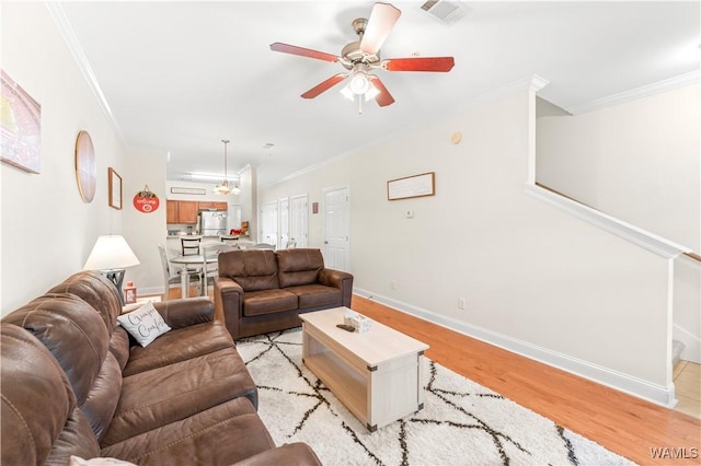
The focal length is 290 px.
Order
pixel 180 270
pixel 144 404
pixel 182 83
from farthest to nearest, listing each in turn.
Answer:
pixel 180 270, pixel 182 83, pixel 144 404

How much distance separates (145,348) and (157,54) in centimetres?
227

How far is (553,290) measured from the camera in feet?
8.76

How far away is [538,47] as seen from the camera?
89.4 inches

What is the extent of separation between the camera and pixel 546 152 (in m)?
3.60

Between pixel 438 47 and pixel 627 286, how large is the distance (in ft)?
7.87

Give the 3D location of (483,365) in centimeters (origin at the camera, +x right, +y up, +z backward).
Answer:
(120, -120, -260)

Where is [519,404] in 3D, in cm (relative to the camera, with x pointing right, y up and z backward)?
(119, -121, -203)

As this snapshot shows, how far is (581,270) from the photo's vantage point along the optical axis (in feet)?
8.24

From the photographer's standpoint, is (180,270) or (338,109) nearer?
(338,109)

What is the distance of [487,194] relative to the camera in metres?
3.14

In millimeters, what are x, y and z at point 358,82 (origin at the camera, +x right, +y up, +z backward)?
(56, 1019, -1952)

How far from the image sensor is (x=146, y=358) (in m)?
1.80

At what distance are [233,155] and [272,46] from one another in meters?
4.54

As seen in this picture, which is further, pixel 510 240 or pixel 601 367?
pixel 510 240

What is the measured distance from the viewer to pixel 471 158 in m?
3.28

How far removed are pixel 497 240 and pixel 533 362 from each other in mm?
1203

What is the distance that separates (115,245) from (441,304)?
3.48 metres

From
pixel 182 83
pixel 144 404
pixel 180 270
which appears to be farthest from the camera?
pixel 180 270

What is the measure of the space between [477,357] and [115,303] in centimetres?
299

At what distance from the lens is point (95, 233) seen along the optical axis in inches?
122

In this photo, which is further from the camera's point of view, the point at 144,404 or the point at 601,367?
the point at 601,367

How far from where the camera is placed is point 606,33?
210 centimetres
